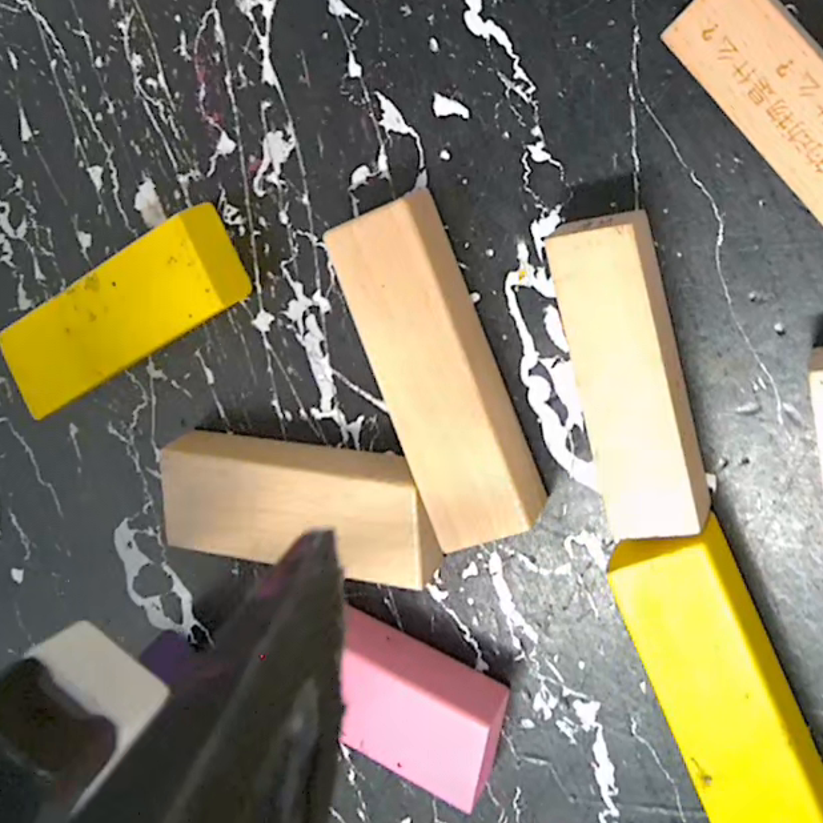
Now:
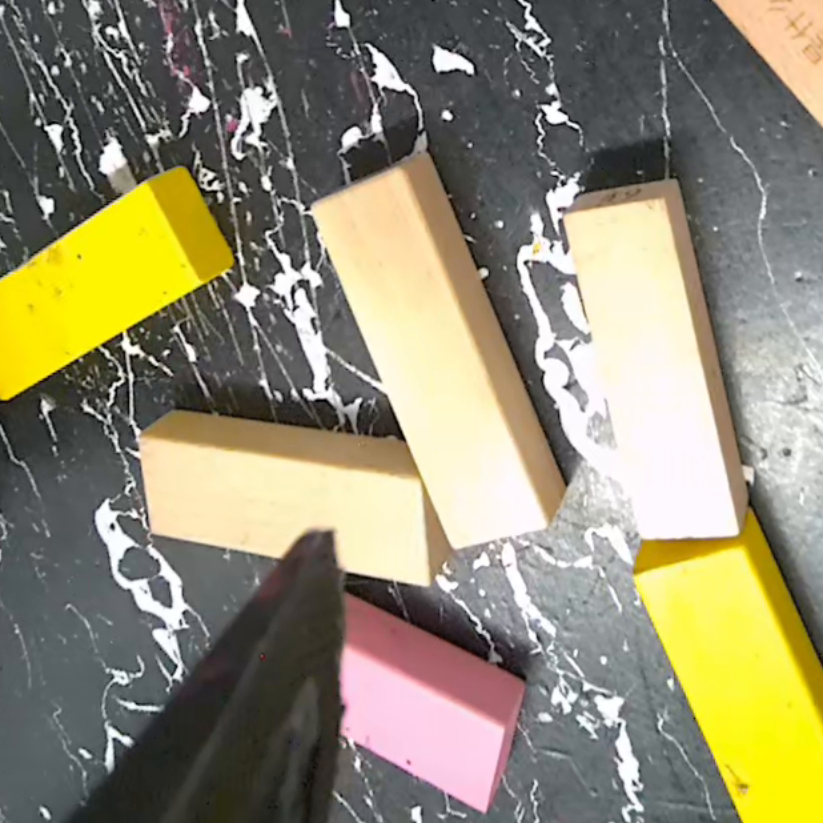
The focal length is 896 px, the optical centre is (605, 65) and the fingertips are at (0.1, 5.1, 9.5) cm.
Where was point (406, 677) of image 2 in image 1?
[399, 679]
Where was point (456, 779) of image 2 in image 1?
[444, 783]
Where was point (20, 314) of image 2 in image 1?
[57, 338]
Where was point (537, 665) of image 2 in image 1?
[520, 671]
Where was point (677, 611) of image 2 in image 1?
[646, 609]
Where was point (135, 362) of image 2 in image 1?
[158, 385]
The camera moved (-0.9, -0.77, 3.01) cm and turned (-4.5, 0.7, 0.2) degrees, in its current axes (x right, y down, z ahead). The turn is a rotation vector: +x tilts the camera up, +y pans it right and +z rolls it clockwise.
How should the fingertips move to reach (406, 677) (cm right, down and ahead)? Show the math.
In image 1: (399, 679)
Lens distortion: small
Without the rotation = (399, 679) rotated by (4.5, -0.7, -0.2) degrees = (400, 583)
Parallax in y = 583 - 677 = -94 px
Pixels from centre = 583 - 65 = 518 px
Depth = (focal length * move down - pixels from centre * move ahead) / parallax = (896 * (-0.77) - 518 * 3.01) / (-94) = (-689.92 - 1559.18) / (-94) = -2249.1 / (-94) = 23.9 cm
Right of the camera ≈ -5.3 cm
Down from the camera ≈ 15.2 cm
From the fingertips = (right, down, depth) - fingertips = (-5.3, 15.2, 23.9) - (0.1, 5.1, 9.5) = (-5.4, 10.1, 14.4) cm
Between the fingers? no
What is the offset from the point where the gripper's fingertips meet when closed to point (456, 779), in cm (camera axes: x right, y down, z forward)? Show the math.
In image 1: (444, 783)
Lens distortion: small
Without the rotation = (444, 783) rotated by (4.5, -0.7, -0.2) degrees = (444, 676)
Parallax in y = 676 - 779 = -103 px
Pixels from centre = 676 - 65 = 611 px
Depth = (focal length * move down - pixels from centre * move ahead) / parallax = (896 * (-0.77) - 611 * 3.01) / (-103) = (-689.92 - 1839.11) / (-103) = -2529.03 / (-103) = 24.6 cm
Right of the camera ≈ -4.1 cm
Down from the camera ≈ 18.3 cm
From the fingertips = (right, down, depth) - fingertips = (-4.1, 18.3, 24.6) - (0.1, 5.1, 9.5) = (-4.2, 13.2, 15.1) cm
Between the fingers? no
